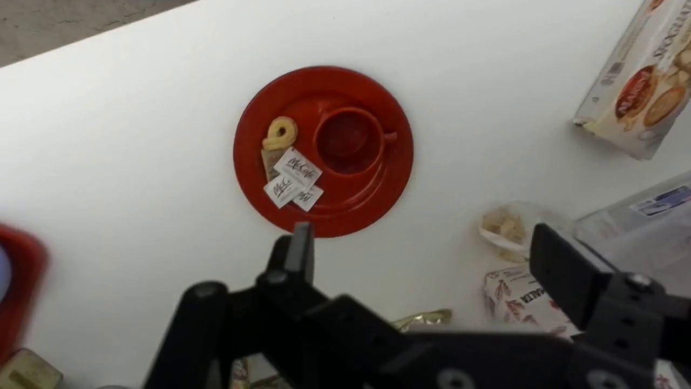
(1) How far does the camera sit from the white counter located at <151, 162>? Reply in plain English.
Solution: About 572 mm.
(2) How far does the camera sit from the red plate located at <389, 189>? Reply in plain English.
Solution: About 600 mm.
(3) How far does the camera sit from the spot at pixel <449, 288>? Reply in plain English.
Solution: About 701 mm.
